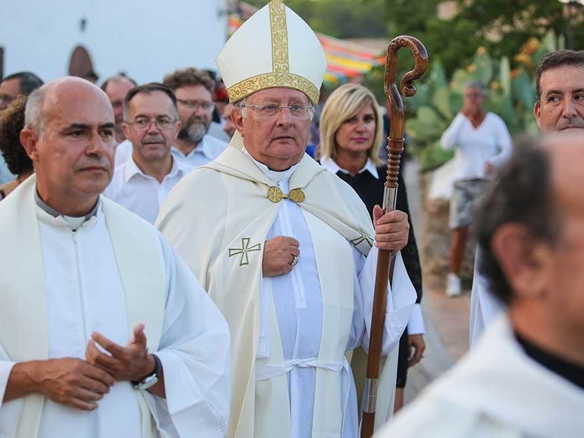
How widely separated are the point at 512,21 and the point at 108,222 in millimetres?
15768

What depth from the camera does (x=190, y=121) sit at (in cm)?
727

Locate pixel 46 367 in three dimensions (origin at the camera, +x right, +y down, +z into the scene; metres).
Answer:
(-0.78, 0.47, 3.22)

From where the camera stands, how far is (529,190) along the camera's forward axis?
6.17 ft

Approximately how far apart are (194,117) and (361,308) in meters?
3.14

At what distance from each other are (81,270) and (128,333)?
0.89 feet

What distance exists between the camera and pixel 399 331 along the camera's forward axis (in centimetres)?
439

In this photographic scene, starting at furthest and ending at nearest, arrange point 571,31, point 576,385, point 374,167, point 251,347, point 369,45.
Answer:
point 369,45
point 571,31
point 374,167
point 251,347
point 576,385

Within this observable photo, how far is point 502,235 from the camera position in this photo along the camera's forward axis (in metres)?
1.92

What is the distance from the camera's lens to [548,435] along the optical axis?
1.80 m

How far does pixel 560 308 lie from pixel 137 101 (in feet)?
15.7

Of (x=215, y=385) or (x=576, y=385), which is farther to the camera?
(x=215, y=385)

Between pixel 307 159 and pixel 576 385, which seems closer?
pixel 576 385

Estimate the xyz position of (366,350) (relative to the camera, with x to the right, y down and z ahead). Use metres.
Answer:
(0.34, 0.60, 4.60)

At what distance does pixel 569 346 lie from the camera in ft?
6.13

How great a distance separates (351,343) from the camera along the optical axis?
4599 millimetres

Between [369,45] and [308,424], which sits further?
[369,45]

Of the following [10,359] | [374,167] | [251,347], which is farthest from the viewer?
[374,167]

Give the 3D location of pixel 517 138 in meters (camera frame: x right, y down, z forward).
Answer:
(0.46, -0.16, 2.06)

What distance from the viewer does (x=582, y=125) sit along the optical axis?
409cm

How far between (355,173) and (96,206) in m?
2.39

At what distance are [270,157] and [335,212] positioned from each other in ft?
1.25

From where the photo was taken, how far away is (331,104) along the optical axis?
5.93m
